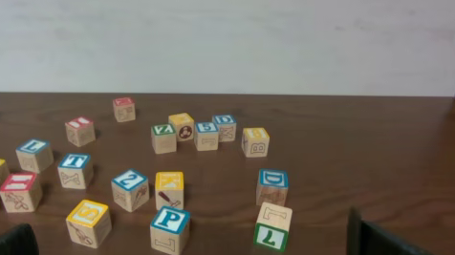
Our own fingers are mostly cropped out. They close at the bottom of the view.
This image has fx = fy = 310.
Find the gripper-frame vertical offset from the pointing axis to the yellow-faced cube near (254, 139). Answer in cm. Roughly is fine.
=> 11 down
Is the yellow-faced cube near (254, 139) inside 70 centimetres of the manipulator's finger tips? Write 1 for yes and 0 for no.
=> 1
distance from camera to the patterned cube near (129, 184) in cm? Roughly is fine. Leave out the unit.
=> 33
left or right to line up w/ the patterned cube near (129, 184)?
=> left
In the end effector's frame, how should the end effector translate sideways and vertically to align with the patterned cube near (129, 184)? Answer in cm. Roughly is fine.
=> 7 left, then 11 down
